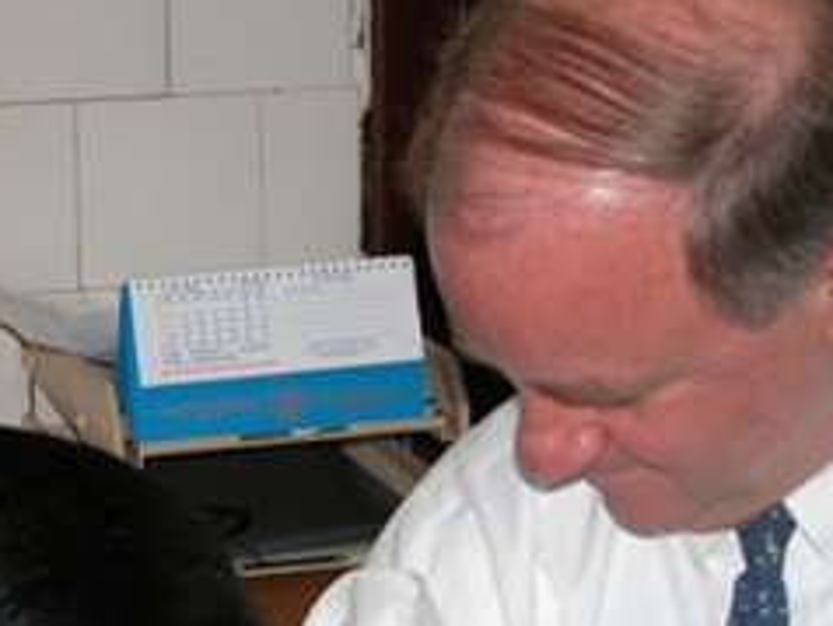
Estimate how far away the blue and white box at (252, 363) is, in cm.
234.8
